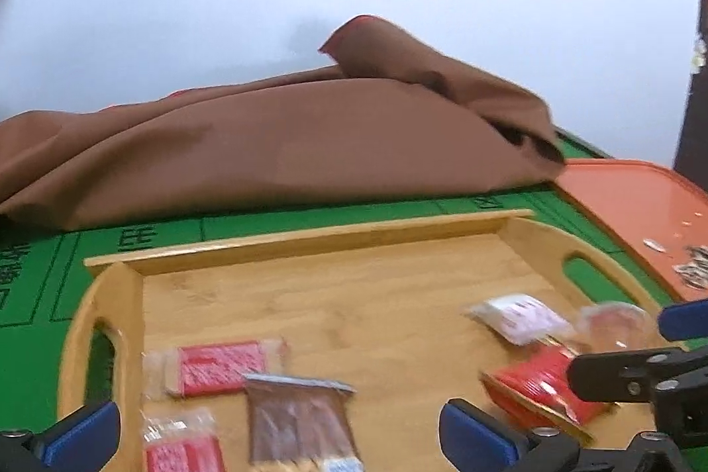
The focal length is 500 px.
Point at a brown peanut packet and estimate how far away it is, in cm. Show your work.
Position in the image: (303, 448)
Opposite edges: (249, 447), (354, 441)
Apparent size = sqrt((354 - 249)**2 + (447 - 441)**2) = 105 px
Physical size ~ 4.7 cm
Distance from the camera = focal length * physical size / apparent size = 500 * 4.7 / 105 = 22.4 cm
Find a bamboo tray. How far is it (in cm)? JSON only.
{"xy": [419, 289], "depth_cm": 33.1}
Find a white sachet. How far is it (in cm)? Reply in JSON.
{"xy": [518, 319], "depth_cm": 26.4}
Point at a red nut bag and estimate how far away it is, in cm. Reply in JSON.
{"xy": [545, 392], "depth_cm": 19.9}
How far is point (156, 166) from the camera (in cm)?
42.9
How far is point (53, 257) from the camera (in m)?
0.398
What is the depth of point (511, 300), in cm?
28.6
